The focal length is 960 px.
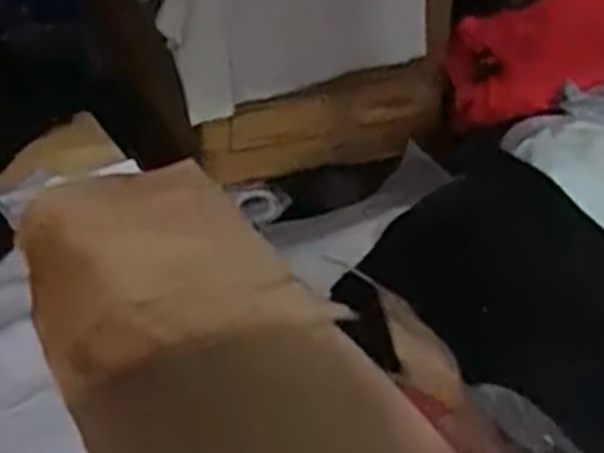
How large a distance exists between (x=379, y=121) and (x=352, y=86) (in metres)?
0.075

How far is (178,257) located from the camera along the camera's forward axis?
15.8cm

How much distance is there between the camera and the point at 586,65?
4.341ft

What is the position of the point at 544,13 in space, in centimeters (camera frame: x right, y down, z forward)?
(33.8, -29.6, 131.8)

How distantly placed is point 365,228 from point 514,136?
7.95 inches

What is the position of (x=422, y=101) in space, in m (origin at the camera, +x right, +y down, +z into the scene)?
(0.158, -0.165, 1.251)

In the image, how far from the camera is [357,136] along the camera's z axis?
124.3 centimetres

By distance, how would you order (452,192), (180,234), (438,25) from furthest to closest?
(438,25) → (452,192) → (180,234)

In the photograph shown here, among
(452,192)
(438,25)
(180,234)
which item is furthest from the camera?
(438,25)

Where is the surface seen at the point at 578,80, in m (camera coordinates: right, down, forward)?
(0.383, -0.202, 1.314)

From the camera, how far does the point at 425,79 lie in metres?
1.238

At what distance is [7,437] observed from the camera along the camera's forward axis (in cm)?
77.2

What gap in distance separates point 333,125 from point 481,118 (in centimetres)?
20.4

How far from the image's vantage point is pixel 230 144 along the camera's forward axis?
1.138 m

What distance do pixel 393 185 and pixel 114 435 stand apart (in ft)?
3.536

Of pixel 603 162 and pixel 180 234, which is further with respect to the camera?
pixel 603 162

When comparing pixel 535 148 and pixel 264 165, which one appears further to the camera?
pixel 264 165

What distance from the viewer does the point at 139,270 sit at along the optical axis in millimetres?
155

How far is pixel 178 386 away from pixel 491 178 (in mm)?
924

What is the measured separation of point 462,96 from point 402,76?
0.295 ft

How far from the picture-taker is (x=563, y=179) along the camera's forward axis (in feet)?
3.457

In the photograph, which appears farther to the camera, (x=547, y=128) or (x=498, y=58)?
(x=498, y=58)

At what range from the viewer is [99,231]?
0.535 ft
